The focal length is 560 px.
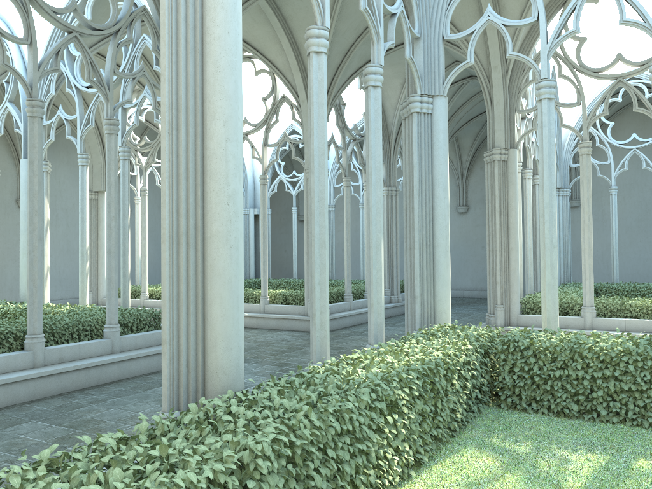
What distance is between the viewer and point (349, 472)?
3.55m

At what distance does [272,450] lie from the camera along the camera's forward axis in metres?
2.97

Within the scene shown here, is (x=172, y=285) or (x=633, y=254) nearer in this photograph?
(x=172, y=285)

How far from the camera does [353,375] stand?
4588 millimetres

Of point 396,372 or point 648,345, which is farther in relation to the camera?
point 648,345

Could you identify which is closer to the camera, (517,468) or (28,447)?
(517,468)

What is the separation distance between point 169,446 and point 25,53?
13.2m

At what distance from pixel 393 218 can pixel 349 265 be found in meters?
3.19

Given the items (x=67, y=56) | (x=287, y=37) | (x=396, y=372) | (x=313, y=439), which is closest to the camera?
(x=313, y=439)

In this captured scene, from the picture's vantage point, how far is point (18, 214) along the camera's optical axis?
20.6 metres

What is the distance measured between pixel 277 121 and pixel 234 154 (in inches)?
454

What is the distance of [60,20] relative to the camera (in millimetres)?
8244

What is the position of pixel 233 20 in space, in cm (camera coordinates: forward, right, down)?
(393, -64, -156)

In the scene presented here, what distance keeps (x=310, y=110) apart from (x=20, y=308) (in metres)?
8.47

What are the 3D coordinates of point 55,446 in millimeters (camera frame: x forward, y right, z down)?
(2675, -1280, 955)

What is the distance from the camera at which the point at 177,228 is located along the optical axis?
151 inches

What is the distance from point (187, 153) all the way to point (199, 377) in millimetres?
1525

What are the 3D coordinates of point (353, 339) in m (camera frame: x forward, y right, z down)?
(12.53, 0.61, 2.11)

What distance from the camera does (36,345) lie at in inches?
304

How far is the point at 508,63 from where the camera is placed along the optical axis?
11.7 metres

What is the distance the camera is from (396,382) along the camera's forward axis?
4.36m

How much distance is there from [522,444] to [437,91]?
15.6 feet

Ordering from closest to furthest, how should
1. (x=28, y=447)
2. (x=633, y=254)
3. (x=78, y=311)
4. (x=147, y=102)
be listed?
(x=28, y=447) < (x=78, y=311) < (x=147, y=102) < (x=633, y=254)
